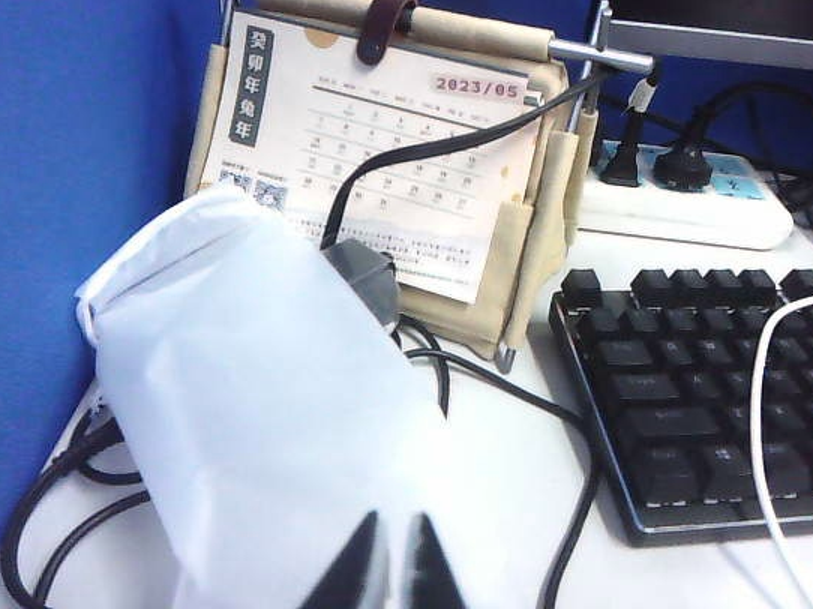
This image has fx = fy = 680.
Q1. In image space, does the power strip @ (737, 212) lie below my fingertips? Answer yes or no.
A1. No

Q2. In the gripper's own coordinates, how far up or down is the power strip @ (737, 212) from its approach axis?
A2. Down: 121 millimetres

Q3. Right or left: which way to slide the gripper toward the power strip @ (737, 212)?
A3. Right

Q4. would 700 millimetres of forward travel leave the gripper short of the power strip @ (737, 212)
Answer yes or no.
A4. No

